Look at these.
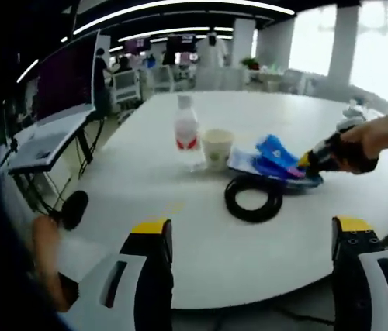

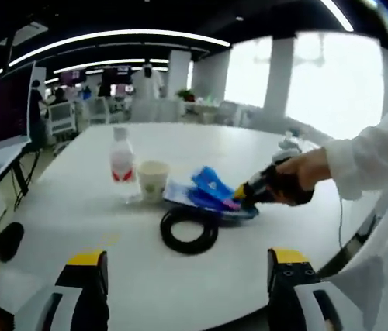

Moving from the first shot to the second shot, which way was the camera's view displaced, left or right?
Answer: right
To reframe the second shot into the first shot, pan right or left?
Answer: left
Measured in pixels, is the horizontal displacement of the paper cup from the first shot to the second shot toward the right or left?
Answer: left
